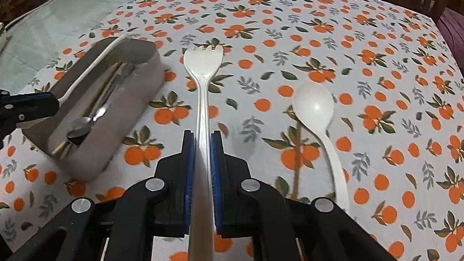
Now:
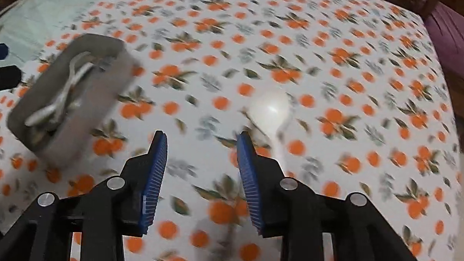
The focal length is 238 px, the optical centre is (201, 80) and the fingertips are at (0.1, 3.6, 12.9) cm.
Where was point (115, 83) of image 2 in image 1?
[146, 88]
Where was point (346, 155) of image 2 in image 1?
[390, 148]
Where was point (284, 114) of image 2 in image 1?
[328, 112]
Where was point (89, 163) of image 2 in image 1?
[119, 173]
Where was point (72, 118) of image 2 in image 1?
[98, 126]
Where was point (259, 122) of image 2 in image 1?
[305, 121]
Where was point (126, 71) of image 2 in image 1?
[157, 75]
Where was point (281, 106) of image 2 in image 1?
[323, 105]
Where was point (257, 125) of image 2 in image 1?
[304, 124]
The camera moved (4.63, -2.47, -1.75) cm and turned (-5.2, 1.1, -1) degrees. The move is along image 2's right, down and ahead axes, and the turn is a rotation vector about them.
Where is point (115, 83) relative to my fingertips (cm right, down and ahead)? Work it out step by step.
Same point in image 1: (146, 88)
Lens distortion: too large to triangulate
Estimated depth ≈ 32.6 cm
Right of the camera ≈ -12.5 cm
Down from the camera ≈ 0.4 cm
Offset = (right, down, depth) - fingertips = (-12.5, 0.4, 32.6) - (0.1, 3.6, 12.9) = (-12.6, -3.2, 19.7) cm
If I closed now, would that point be between the fingertips? no
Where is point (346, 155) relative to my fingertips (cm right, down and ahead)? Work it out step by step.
Same point in image 1: (390, 148)
Lens distortion: too large to triangulate
Estimated depth ≈ 24.2 cm
Right of the camera ≈ 17.8 cm
Down from the camera ≈ 9.2 cm
Offset = (right, down, depth) - fingertips = (17.8, 9.2, 24.2) - (0.1, 3.6, 12.9) = (17.7, 5.6, 11.3) cm
If I closed now, would that point be between the fingertips? no
